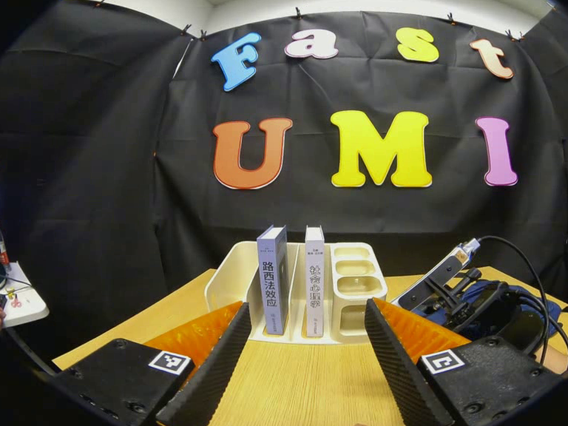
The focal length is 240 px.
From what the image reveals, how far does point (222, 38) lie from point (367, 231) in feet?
3.929

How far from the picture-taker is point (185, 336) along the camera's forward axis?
96 millimetres

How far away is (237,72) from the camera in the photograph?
796 millimetres

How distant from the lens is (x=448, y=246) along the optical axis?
0.647 meters

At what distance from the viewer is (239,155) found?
79.0 cm

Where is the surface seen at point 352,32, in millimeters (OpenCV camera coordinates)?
(254, -869, 669)

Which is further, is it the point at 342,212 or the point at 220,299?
the point at 342,212

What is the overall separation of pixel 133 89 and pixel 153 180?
0.459 meters

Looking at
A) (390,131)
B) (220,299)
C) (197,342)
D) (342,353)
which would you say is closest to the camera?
(197,342)

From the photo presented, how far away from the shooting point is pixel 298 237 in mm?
752

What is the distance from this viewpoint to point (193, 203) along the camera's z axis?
82.6 cm

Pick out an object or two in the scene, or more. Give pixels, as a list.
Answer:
- cream bookshelf [352,291]
- blue schoolbag [541,305]

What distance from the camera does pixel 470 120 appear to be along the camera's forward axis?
1.890 feet

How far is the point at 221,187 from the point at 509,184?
103.1 centimetres

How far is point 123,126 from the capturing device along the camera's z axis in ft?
2.282

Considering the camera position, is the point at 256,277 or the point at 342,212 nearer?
the point at 256,277

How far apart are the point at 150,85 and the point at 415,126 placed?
42.78 inches

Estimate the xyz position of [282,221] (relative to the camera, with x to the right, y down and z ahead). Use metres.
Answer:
(-0.004, 0.032, 0.765)
